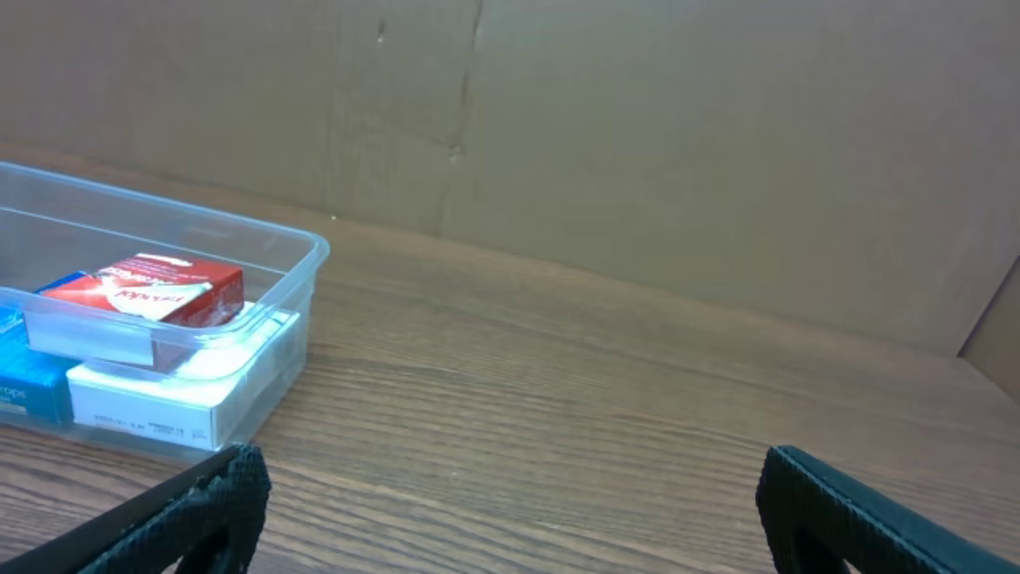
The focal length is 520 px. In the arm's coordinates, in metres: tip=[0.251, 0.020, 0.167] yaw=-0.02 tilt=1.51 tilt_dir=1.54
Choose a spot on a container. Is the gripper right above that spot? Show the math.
Container: at (80, 224)
Where the gripper would land: below the image
Offset right in the image ≈ -0.291 m
Offset up in the image ≈ 0.274 m
Image right, in the arm's axes = (cos(yaw), sin(yaw)) = (cos(-0.02), sin(-0.02)) = (1.000, -0.020)
Image up, in the arm's axes = (-sin(yaw), cos(yaw)) = (0.020, 1.000)
Move = offset right × image right + offset up × image up = -0.291 × (1.000, -0.020) + 0.274 × (0.020, 1.000) = (-0.286, 0.280) m
Target = tip + move = (0.251, 0.020) + (-0.286, 0.280) = (-0.035, 0.300) m
Distance to move = √((-0.286)² + 0.280²) = 0.400 m
Lined up (within 0.02 m)? 0.400 ≥ 0.02, so no
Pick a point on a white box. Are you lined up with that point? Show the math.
White box: at (185, 412)
Where the gripper would land: below the image
Offset right in the image ≈ -0.145 m
Offset up in the image ≈ 0.139 m
Image right, in the arm's axes = (cos(yaw), sin(yaw)) = (cos(-0.02), sin(-0.02)) = (1.000, -0.020)
Image up, in the arm's axes = (-sin(yaw), cos(yaw)) = (0.020, 1.000)
Move = offset right × image right + offset up × image up = -0.145 × (1.000, -0.020) + 0.139 × (0.020, 1.000) = (-0.142, 0.142) m
Target = tip + move = (0.251, 0.020) + (-0.142, 0.142) = (0.109, 0.162) m
Distance to move = √((-0.142)² + 0.142²) = 0.201 m
Lined up (within 0.02 m)? 0.201 ≥ 0.02, so no
